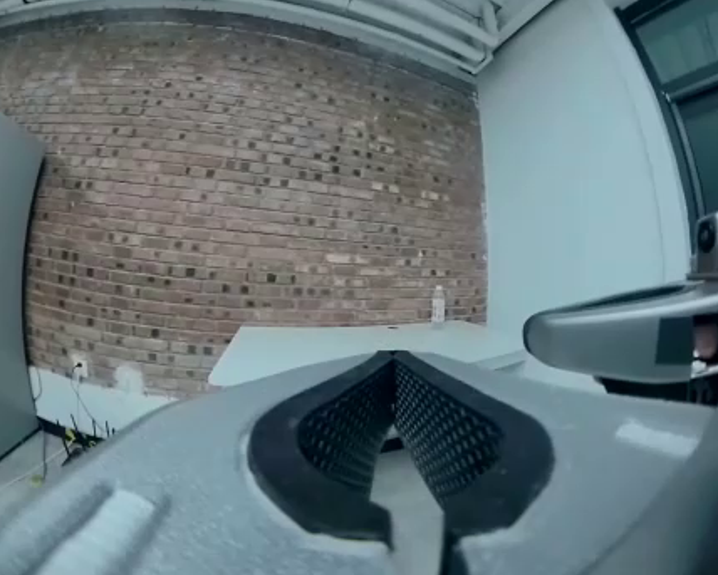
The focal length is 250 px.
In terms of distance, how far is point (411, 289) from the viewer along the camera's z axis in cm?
141.4

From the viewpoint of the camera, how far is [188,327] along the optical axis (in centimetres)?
110.3

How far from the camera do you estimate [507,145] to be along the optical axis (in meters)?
1.291

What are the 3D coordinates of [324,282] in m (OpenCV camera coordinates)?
(-0.170, -0.023, 1.270)

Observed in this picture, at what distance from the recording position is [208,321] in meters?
1.128

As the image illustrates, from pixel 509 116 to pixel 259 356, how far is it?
75.18 inches

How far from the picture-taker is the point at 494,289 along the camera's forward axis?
1.535m

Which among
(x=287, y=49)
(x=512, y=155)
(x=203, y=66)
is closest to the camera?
(x=203, y=66)

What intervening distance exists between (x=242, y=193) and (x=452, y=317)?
1349 millimetres

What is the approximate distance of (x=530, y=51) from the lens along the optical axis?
0.927m

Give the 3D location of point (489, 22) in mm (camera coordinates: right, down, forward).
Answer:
(825, -1701, 938)

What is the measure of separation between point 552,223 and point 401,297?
3.030ft

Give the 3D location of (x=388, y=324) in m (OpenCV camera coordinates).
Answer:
(0.155, 0.202, 1.389)

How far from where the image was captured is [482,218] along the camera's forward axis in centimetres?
153.8

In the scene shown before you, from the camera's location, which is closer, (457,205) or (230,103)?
(230,103)

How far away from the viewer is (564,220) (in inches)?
39.83

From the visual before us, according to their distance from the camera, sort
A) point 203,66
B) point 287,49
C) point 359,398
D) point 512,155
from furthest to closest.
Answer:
1. point 512,155
2. point 287,49
3. point 203,66
4. point 359,398

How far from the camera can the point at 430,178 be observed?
1.397 metres

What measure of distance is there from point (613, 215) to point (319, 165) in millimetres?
1450

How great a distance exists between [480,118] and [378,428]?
2098 millimetres

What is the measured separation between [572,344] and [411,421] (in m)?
0.076
